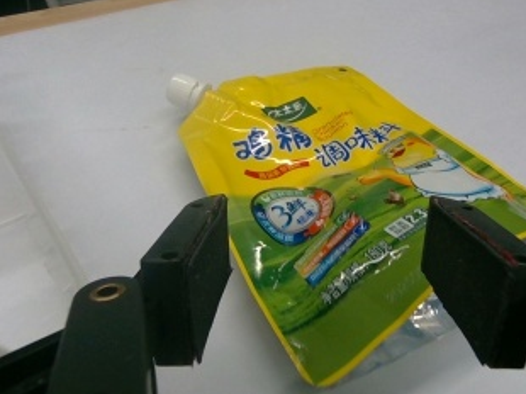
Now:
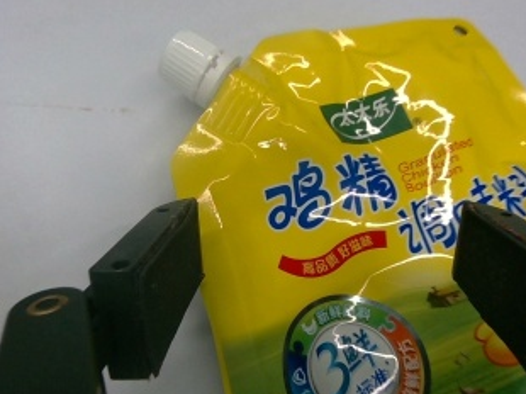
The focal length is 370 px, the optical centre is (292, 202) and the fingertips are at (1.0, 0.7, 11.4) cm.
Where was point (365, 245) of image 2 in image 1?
[295, 165]
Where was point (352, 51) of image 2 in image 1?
[277, 84]
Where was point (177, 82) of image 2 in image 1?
[176, 98]
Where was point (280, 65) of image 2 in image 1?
[236, 91]
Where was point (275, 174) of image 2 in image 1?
[237, 135]
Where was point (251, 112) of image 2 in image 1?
[220, 109]
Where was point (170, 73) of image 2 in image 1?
[172, 95]
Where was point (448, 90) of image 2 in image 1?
[337, 94]
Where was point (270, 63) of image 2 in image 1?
[230, 90]
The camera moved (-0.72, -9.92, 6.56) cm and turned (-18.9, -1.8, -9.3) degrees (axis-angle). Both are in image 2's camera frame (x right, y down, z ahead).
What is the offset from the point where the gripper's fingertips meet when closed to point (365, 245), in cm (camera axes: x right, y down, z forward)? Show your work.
Same point in image 1: (295, 165)
Lens distortion: small
Without the rotation = (295, 165) rotated by (18.9, 1.8, 9.3) degrees = (325, 35)
Shift in y = 35 − 245 = -210 px
Pixels from centre = 35 − 202 = -167 px
Depth = (focal length × move down − pixels from centre × move ahead) / shift = (370 × (-9.92) − (-167) × 6.56) / (-210) = (-3670.4 − (-1095.52)) / (-210) = -2574.88 / (-210) = 12.3 cm
Right of the camera = (x − centre x) × depth / focal length = (365 − 292) × 12.3 / 370 = 2.4 cm
Down from the camera = (y − centre y) × depth / focal length = (245 − 202) × 12.3 / 370 = 1.4 cm
From the fingertips = (right, down, depth) − fingertips = (2.4, 1.4, 12.3) − (1.0, 0.7, 11.4) = (1.4, 0.7, 0.9) cm
Between the fingers? maybe
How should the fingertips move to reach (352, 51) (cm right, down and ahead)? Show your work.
Same point in image 1: (277, 84)
Lens distortion: small
Without the rotation = (277, 84) rotated by (18.9, 1.8, 9.3) degrees = (321, -72)
Shift in y = -72 − 51 = -123 px
Pixels from centre = -72 − 202 = -274 px
Depth = (focal length × move down − pixels from centre × move ahead) / shift = (370 × (-9.92) − (-274) × 6.56) / (-123) = (-3670.4 − (-1797.44)) / (-123) = -1872.96 / (-123) = 15.2 cm
Right of the camera = (x − centre x) × depth / focal length = (352 − 292) × 15.2 / 370 = 2.5 cm
Down from the camera = (y − centre y) × depth / focal length = (51 − 202) × 15.2 / 370 = -6.2 cm
From the fingertips = (right, down, depth) − fingertips = (2.5, -6.2, 15.2) − (1.0, 0.7, 11.4) = (1.5, -6.9, 3.8) cm
Between the fingers? no
